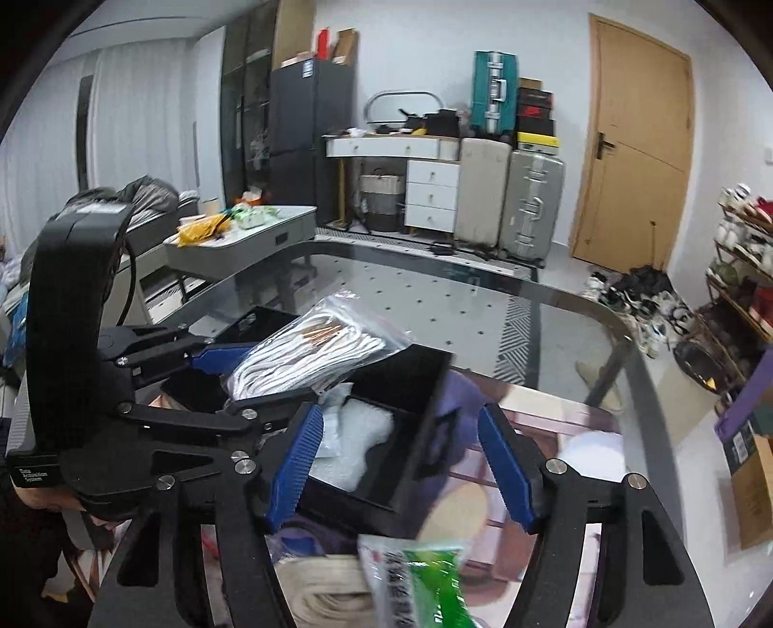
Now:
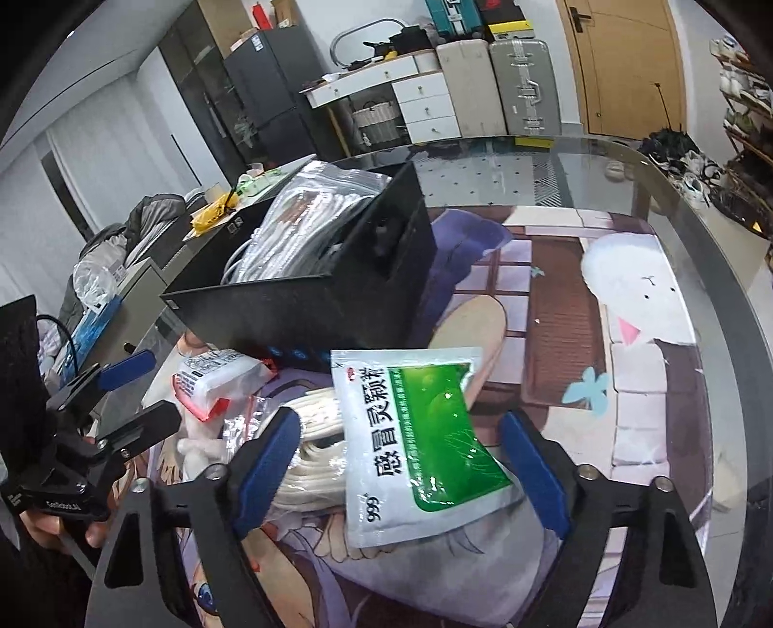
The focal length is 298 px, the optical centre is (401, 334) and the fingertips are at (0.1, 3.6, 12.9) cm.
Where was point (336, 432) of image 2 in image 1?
[354, 591]
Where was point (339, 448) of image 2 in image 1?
[360, 606]
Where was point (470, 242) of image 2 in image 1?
[469, 422]
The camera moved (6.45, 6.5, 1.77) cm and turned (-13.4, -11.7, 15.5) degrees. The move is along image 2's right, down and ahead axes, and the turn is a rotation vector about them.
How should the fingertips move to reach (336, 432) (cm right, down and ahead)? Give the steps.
Same point in image 1: (354, 591)
Lens distortion: too large to triangulate
Depth: about 12.2 cm
Right of the camera: about -2.8 cm
Down from the camera: about 4.2 cm
Offset = (right, down, depth) - fingertips = (-2.8, 4.2, 12.2) - (0.1, 3.6, 12.9) = (-2.9, 0.6, -0.7) cm
Would closing now pinch that exact spot? maybe
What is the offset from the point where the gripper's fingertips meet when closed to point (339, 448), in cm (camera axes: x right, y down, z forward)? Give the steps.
Same point in image 1: (360, 606)
Lens distortion: too large to triangulate
Depth: about 11.3 cm
Right of the camera: about -2.5 cm
Down from the camera: about 4.6 cm
Offset = (right, down, depth) - fingertips = (-2.5, 4.6, 11.3) - (0.1, 3.6, 12.9) = (-2.6, 1.0, -1.6) cm
Would closing now pinch that exact spot? maybe
